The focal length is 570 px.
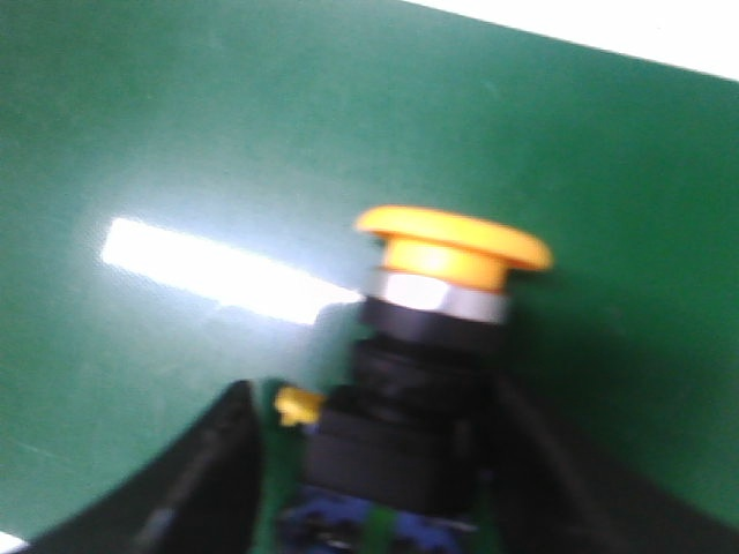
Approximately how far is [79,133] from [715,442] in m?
0.17

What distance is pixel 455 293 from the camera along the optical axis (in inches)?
3.96

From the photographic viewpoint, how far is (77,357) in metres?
0.14

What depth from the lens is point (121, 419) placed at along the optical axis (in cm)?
13.4

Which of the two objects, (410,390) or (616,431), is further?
(616,431)

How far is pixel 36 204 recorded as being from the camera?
0.14 m

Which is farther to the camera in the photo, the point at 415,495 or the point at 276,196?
the point at 276,196

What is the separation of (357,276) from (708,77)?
9.5cm

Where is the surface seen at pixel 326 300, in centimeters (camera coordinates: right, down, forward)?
(-0.9, 0.9, 13.5)

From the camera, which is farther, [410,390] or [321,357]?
[321,357]

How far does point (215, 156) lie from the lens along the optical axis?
14.0 centimetres

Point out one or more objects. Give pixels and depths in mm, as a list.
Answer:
- button (430, 336): 98 mm
- green belt (173, 139): 141 mm

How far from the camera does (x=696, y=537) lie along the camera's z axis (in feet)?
0.20

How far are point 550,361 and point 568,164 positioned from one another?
0.05 meters

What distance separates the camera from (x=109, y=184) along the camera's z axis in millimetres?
141

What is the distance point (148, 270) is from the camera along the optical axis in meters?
0.14

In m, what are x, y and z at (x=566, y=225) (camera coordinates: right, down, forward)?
(0.047, -0.009, 0.133)

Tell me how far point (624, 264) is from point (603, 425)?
0.04 metres
